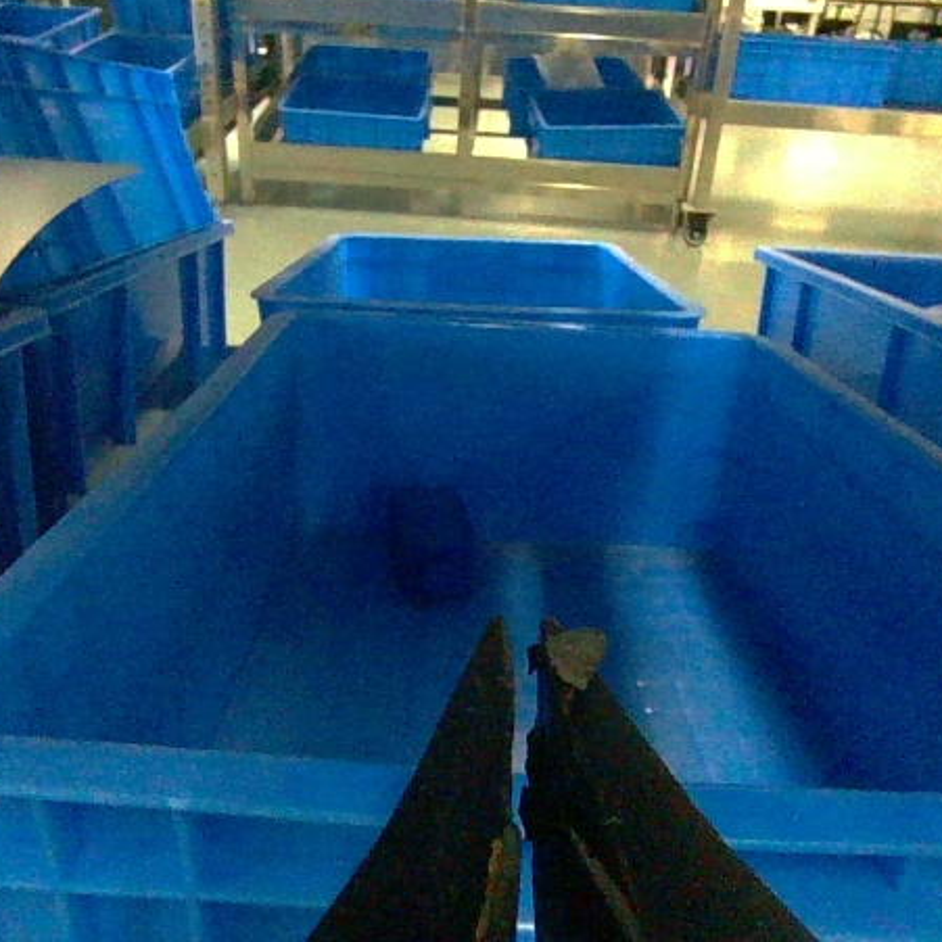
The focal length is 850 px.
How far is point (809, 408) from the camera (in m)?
0.451
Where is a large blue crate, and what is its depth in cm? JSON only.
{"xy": [448, 278], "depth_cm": 97.5}
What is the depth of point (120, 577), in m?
0.258
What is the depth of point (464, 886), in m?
0.065
